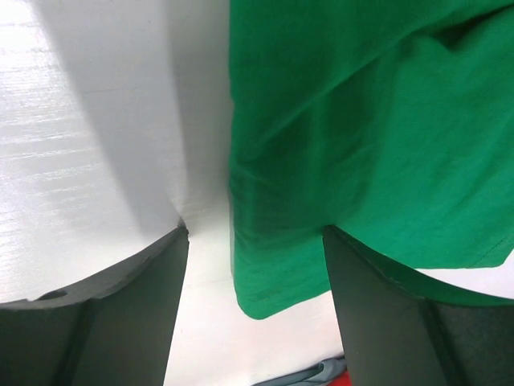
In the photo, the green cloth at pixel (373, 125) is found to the right of the gripper.
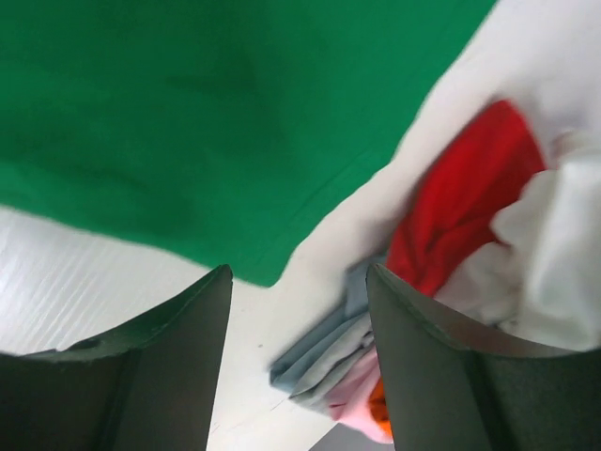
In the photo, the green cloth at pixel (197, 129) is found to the left of the gripper.
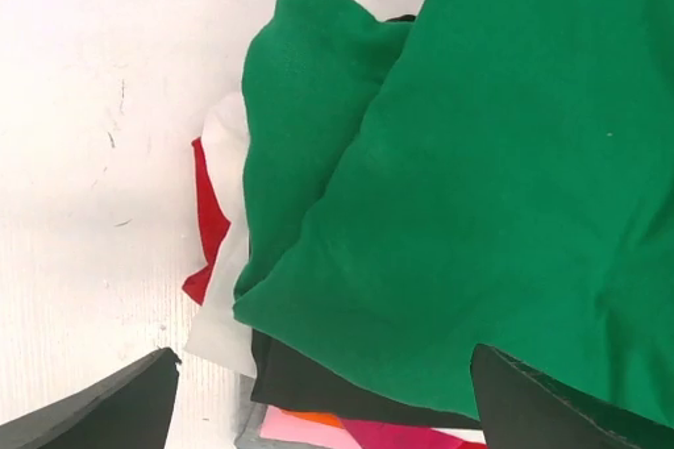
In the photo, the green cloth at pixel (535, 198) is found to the right of the gripper.
